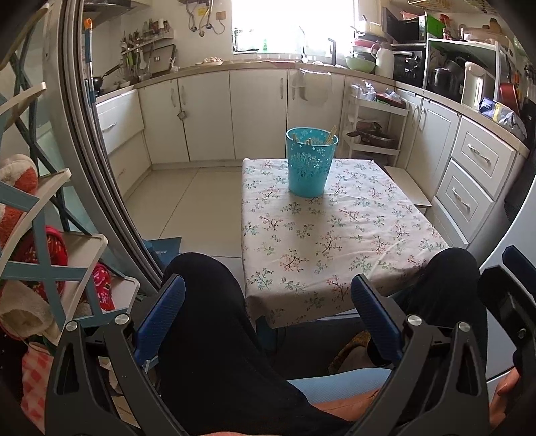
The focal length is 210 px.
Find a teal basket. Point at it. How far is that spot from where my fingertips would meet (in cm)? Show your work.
Where the fingertips would meet: pixel (266, 271), depth ≈ 13.1 cm
Teal basket: pixel (311, 168), depth ≈ 48.1 cm
Ahead = object depth - fingertip depth = 48.1 - 13.1 = 35.0 cm
Right of the fingertips ≈ 10.7 cm
Down from the fingertips ≈ -15.5 cm
Distance = √(ahead² + right² + down²) = √(35.0² + 10.7² + (-15.5)²) = 39.7 cm
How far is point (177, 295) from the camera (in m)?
0.101
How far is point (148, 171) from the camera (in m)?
1.501
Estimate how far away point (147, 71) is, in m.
1.233
